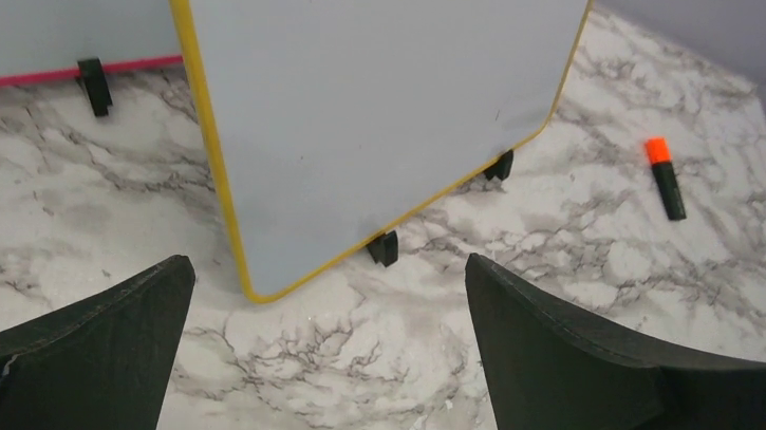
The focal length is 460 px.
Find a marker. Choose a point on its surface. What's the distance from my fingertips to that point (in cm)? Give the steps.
Where the fingertips would meet: at (327, 265), depth ~ 14.9 cm
Marker: at (657, 149), depth ~ 56.5 cm
Forward = object depth - fingertip depth = 56.5 - 14.9 = 41.6 cm
Right of the fingertips ~ 39.2 cm
Down from the fingertips ~ -9.1 cm
Straight-line distance = sqrt(forward**2 + right**2 + down**2) = sqrt(41.6**2 + 39.2**2 + (-9.1)**2) = 57.9 cm
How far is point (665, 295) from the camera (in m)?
0.505
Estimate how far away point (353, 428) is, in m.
0.325
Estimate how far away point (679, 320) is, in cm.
50.2
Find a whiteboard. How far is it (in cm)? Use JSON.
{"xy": [377, 58], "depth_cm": 25.2}
